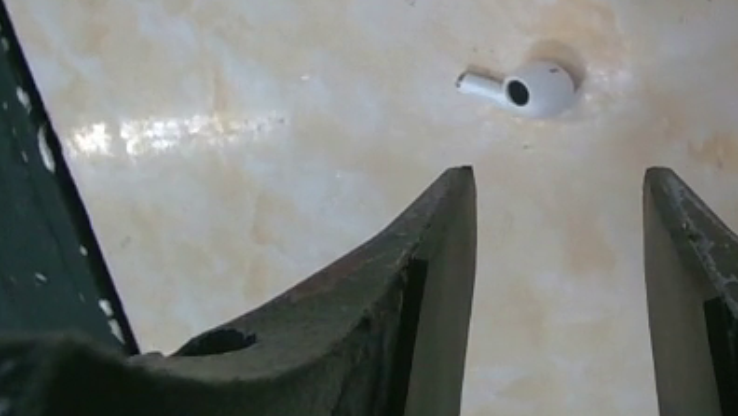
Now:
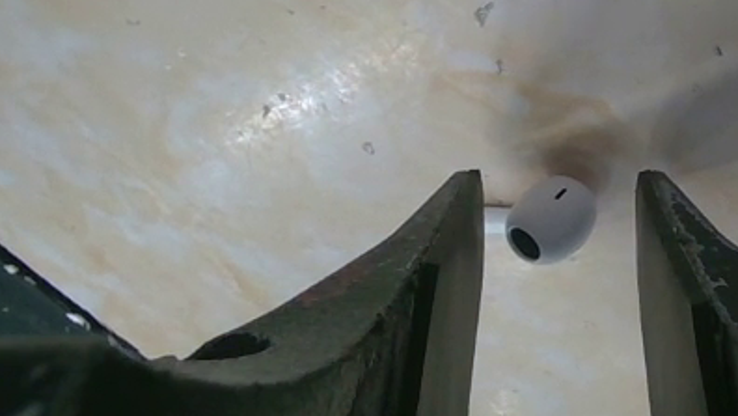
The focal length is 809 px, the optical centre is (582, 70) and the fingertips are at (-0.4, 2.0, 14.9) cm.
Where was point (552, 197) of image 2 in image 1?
[546, 70]
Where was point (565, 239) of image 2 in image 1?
[551, 101]
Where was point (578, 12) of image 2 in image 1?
out of view
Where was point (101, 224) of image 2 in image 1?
[122, 5]
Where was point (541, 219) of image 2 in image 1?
[535, 79]
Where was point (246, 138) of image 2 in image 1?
out of view
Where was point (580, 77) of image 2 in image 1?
out of view
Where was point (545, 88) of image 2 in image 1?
out of view
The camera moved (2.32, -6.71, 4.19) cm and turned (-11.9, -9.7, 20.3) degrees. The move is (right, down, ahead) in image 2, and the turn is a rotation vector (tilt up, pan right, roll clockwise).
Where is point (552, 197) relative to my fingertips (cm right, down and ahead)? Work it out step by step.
Same point in image 1: (546, 70)
Lens distortion: small
With the camera's turn undone = (546, 70) rotated by (11.9, 9.7, -20.3) degrees = (654, -109)
Shift in y = -109 - 197 = -306 px
Pixels from centre = -109 - 70 = -179 px
Depth = (focal length · move down - pixels from centre · move ahead) / shift = (809 · (-6.71) - (-179) · 4.19) / (-306) = (-5428.39 - (-750.01)) / (-306) = -4678.38 / (-306) = 15.3 cm
Right of the camera = (x - centre x) · depth / focal length = (552 - 582) · 15.3 / 809 = -0.6 cm
Down from the camera = (y - centre y) · depth / focal length = (197 - 70) · 15.3 / 809 = 2.4 cm
From the fingertips = (right, down, depth) - fingertips = (-0.6, 2.4, 15.3) - (-0.4, 2.0, 14.9) = (-0.2, 0.4, 0.4) cm
Is that point where the fingertips would close? yes
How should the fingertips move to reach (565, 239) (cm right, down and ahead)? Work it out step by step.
Same point in image 1: (551, 101)
Lens distortion: small
With the camera's turn undone = (551, 101) rotated by (11.9, 9.7, -20.3) degrees = (670, -81)
Shift in y = -81 - 239 = -320 px
Pixels from centre = -81 - 70 = -151 px
Depth = (focal length · move down - pixels from centre · move ahead) / shift = (809 · (-6.71) - (-151) · 4.19) / (-320) = (-5428.39 - (-632.69)) / (-320) = -4795.7 / (-320) = 15.0 cm
Right of the camera = (x - centre x) · depth / focal length = (565 - 582) · 15.0 / 809 = -0.3 cm
Down from the camera = (y - centre y) · depth / focal length = (239 - 70) · 15.0 / 809 = 3.1 cm
From the fingertips = (right, down, depth) - fingertips = (-0.3, 3.1, 15.0) - (-0.4, 2.0, 14.9) = (0.1, 1.1, 0.1) cm
Is that point where the fingertips would close? yes
